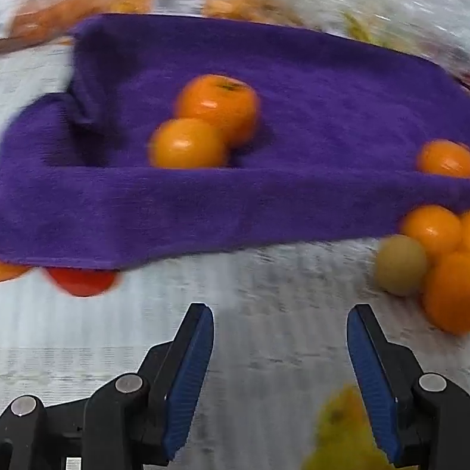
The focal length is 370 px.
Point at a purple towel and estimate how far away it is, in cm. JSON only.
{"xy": [350, 112], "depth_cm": 27.7}
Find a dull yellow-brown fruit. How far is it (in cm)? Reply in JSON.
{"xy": [400, 260], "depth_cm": 15.8}
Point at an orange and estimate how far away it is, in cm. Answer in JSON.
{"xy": [181, 144], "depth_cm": 15.6}
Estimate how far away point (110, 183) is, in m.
0.12
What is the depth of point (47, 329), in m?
0.11
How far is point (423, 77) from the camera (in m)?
0.34
